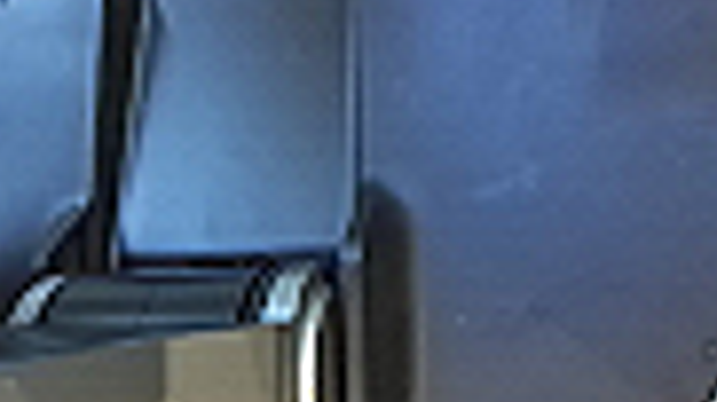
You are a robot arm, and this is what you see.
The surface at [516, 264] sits 39.5 cm from the camera.
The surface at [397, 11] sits 44.4 cm from the camera.
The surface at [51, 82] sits 51.2 cm from the camera.
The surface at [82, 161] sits 49.2 cm from the camera.
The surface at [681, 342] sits 37.0 cm from the camera.
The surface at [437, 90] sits 42.7 cm from the camera.
